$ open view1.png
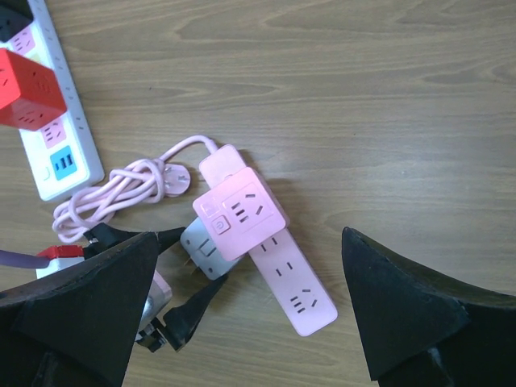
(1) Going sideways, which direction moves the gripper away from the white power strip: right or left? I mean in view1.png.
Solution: right
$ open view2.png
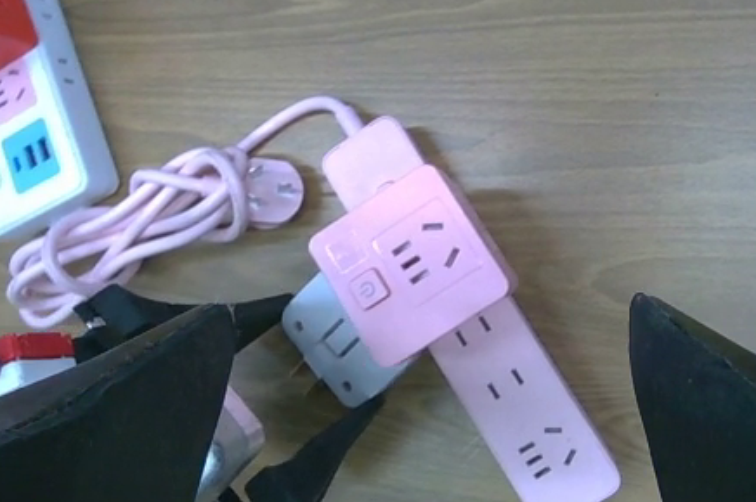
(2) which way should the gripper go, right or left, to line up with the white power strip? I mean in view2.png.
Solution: left
